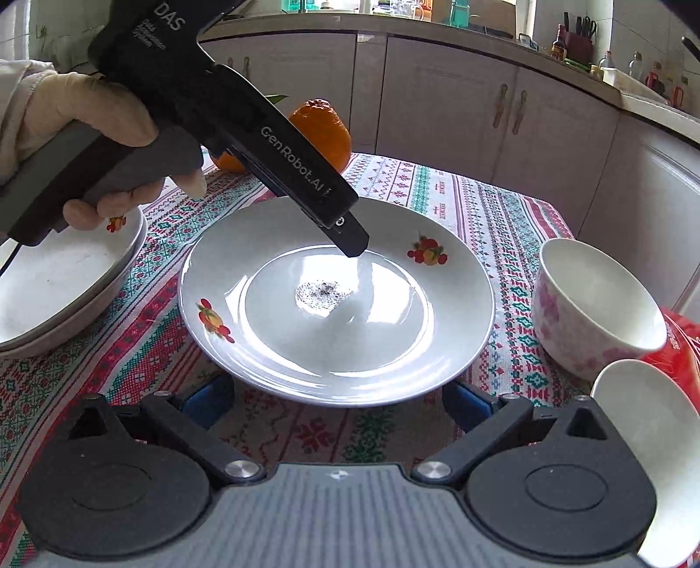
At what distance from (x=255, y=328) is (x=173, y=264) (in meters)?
0.097

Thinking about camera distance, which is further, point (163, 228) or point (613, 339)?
point (163, 228)

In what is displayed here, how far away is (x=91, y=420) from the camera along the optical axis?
0.222 feet

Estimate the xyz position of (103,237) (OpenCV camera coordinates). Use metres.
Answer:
(-0.196, -0.052, 0.217)

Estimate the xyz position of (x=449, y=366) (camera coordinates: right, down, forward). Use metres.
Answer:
(0.051, 0.031, 0.141)

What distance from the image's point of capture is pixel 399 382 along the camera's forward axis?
150 mm

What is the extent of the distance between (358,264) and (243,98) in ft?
0.490

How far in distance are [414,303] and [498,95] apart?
88.0 centimetres

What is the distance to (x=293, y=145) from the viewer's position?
11.9 cm

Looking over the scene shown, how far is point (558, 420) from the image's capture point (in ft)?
0.225

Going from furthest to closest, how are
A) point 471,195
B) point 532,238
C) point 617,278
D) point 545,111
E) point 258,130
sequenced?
point 545,111, point 471,195, point 532,238, point 617,278, point 258,130

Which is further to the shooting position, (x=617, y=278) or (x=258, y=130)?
(x=617, y=278)

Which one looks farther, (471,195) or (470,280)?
(471,195)

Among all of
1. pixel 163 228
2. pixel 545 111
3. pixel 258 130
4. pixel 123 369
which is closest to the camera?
pixel 258 130

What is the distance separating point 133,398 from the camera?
142mm

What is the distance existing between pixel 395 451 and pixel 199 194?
169 mm

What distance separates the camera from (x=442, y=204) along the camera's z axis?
34.0 cm

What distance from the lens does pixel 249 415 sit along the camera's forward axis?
145 millimetres

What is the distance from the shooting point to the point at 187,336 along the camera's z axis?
178 mm

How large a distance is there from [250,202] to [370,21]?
30.05 inches

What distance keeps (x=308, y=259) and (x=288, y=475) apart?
19.1 cm

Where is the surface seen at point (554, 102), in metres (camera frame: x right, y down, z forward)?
(0.631, -0.581, 0.665)

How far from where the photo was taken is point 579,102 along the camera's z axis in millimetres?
633
